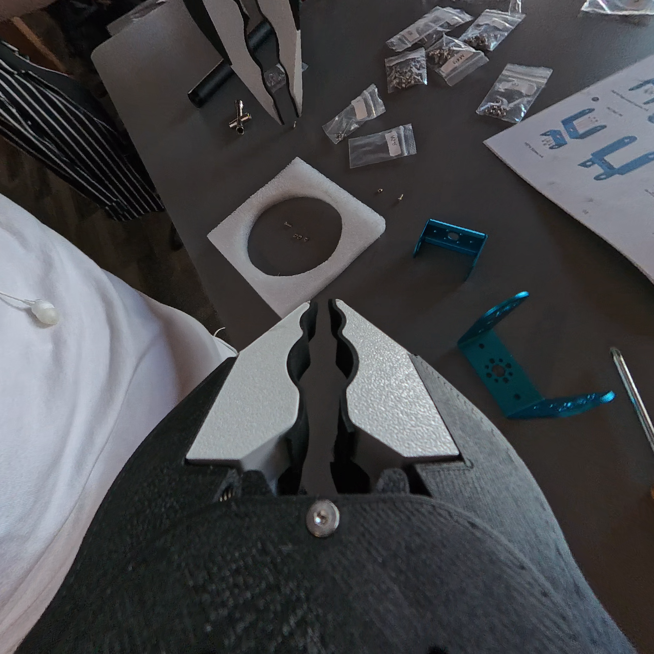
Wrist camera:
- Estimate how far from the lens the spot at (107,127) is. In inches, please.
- 44.9 inches
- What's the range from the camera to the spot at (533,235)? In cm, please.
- 20.7 centimeters
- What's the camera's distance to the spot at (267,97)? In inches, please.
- 10.6 inches
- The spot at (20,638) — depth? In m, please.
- 0.147 meters
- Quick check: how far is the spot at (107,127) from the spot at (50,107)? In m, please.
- 0.172 meters
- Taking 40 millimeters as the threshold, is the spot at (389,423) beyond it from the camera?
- yes
